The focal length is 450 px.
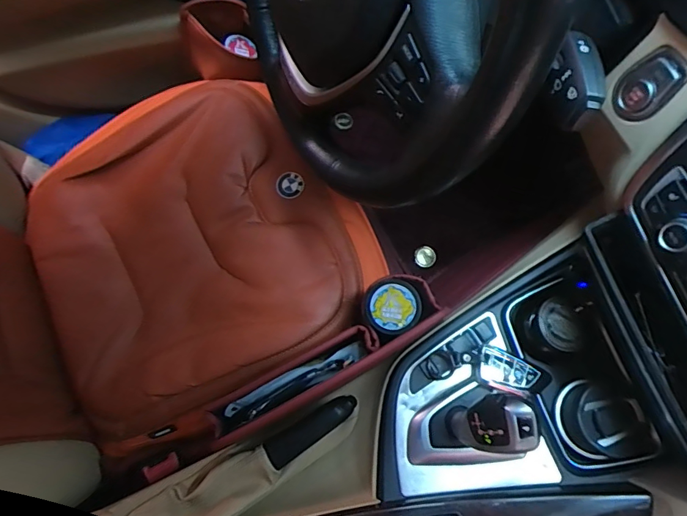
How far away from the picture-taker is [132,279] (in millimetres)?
683

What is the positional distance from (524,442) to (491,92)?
29.1 centimetres

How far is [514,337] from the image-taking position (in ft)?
1.700

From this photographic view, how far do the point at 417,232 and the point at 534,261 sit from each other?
13.05 inches

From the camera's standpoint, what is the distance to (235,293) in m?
0.617

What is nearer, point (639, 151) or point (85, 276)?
point (639, 151)

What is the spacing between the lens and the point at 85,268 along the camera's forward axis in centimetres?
70.6

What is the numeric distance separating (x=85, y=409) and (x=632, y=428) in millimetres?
683

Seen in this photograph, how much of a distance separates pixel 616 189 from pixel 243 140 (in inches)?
19.88

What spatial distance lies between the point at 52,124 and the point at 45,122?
0.043 feet

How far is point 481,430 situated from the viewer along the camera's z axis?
405 mm

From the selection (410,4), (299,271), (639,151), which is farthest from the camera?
(299,271)

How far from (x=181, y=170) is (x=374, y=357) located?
42.9 centimetres

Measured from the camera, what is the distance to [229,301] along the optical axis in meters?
0.616

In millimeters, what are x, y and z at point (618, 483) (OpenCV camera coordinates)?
(281, 230, 458)

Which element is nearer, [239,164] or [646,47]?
[646,47]

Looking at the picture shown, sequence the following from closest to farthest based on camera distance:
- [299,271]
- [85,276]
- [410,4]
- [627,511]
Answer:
[410,4] → [627,511] → [299,271] → [85,276]

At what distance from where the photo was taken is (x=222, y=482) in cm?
49.9

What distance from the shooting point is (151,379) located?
610mm

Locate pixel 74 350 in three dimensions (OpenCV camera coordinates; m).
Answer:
(-0.402, 0.137, 0.669)

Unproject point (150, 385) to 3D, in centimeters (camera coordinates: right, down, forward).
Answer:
(-26.1, 17.3, 60.7)

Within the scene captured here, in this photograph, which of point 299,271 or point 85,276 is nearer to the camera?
point 299,271

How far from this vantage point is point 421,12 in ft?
0.864
